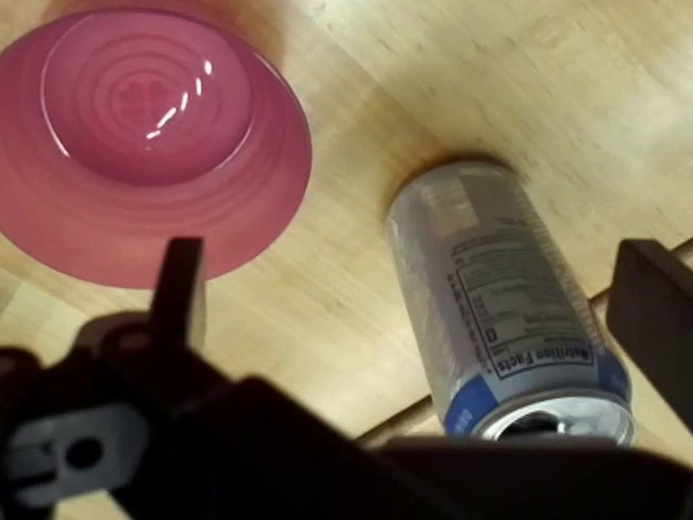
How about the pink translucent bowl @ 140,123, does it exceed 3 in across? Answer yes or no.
yes
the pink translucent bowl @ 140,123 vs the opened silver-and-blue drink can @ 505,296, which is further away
the pink translucent bowl
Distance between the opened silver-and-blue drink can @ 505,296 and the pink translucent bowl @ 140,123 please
15.4 cm
